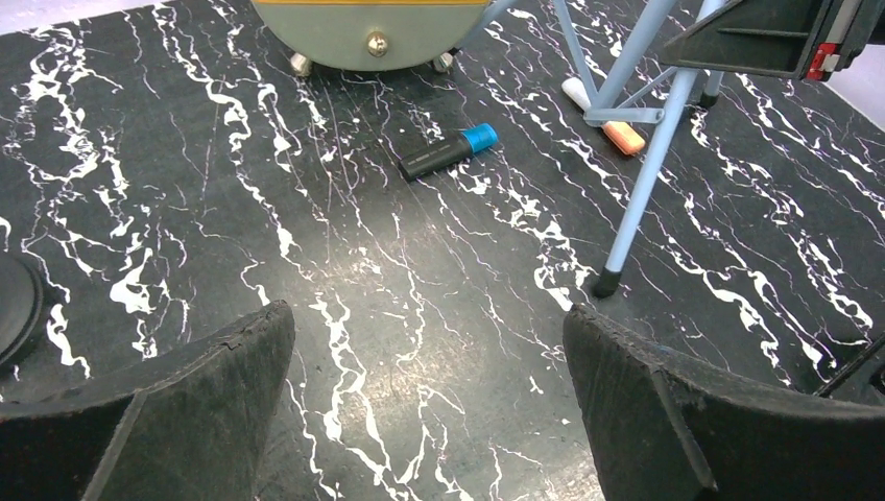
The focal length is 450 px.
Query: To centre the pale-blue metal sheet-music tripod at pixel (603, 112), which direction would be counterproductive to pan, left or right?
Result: left
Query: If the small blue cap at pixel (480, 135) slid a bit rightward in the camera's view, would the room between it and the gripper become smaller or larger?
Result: larger
